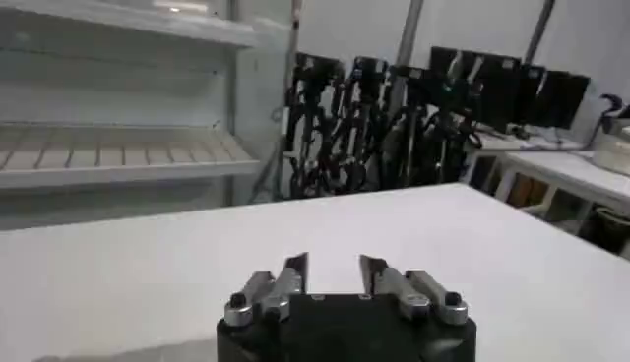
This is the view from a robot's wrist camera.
Is it more than 8.4 in from the camera to the spot at [143, 232]? Write 1 for yes and 0 for no. 1
How far away does the spot at [108, 295] sit from the point where this was shot? Reply in plain English. The z-distance from the camera to the spot at [108, 295] is 13.9 in.
What's the distance to the spot at [548, 24] from the camera position? Reply in plain English. The distance from the camera to the spot at [548, 24] is 94.6 in.
how far is it the spot at [203, 145] to the spot at [548, 24]
Reply in plain English. The real-world distance between the spot at [203, 145] and the spot at [548, 24] is approximately 107.4 in.
How far off is the spot at [219, 138] from whoever took this picture? Reply in plain English. Looking through the camera, the spot at [219, 138] is about 44.1 in away.
What's the camera's distance to the spot at [322, 159]? Reply in plain English. In camera coordinates, the spot at [322, 159] has a depth of 45.8 in.
